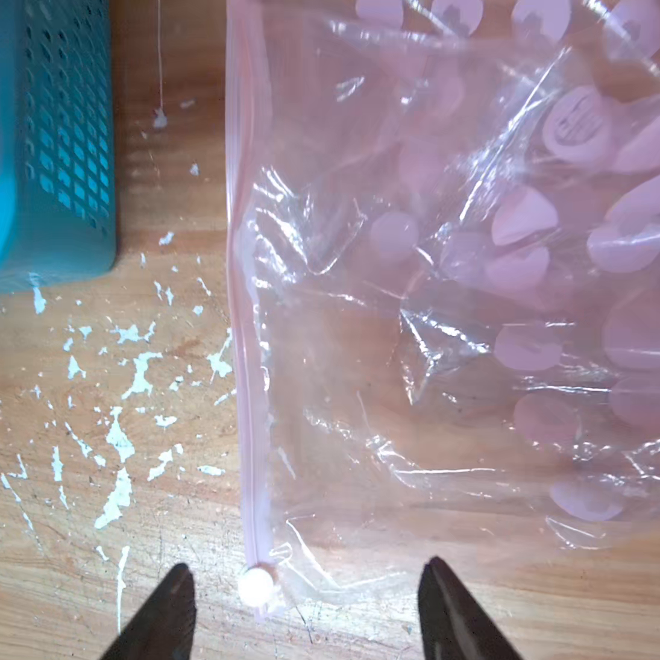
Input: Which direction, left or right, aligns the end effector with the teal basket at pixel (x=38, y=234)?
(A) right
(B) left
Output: B
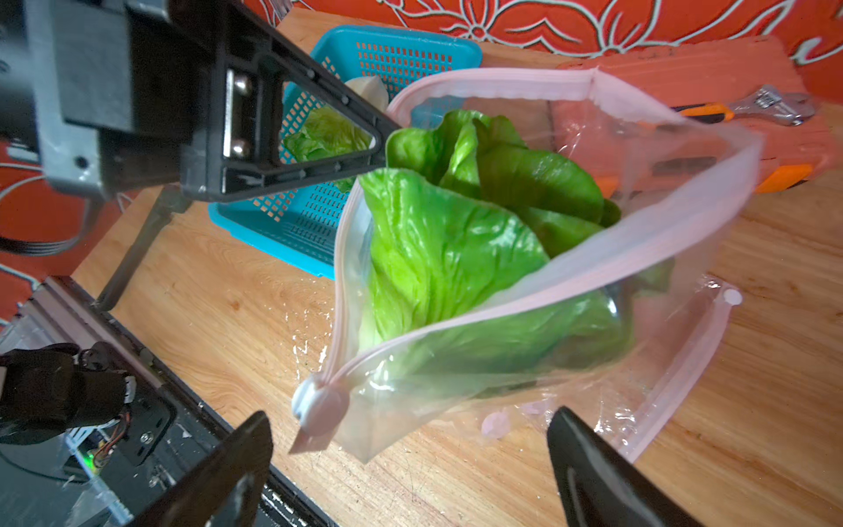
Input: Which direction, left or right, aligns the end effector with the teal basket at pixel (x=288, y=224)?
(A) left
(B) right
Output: A
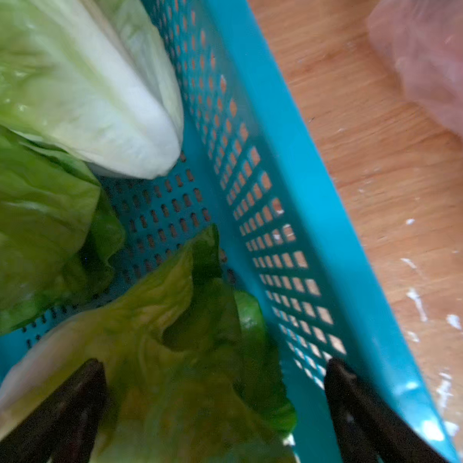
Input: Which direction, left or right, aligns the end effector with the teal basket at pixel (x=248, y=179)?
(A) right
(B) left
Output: A
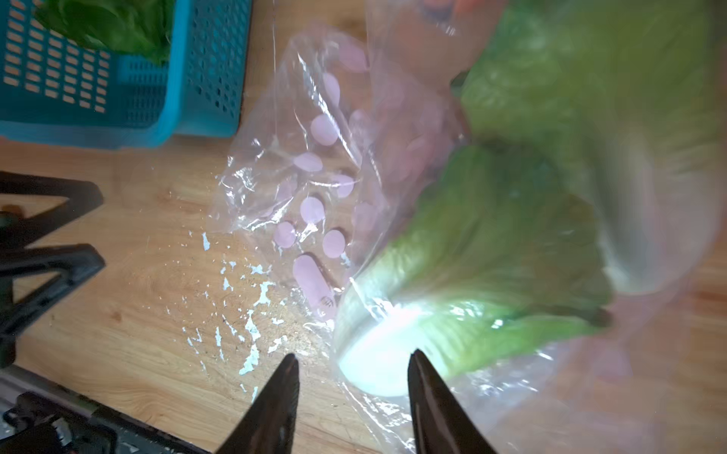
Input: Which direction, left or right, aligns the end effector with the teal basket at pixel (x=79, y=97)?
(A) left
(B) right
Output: A
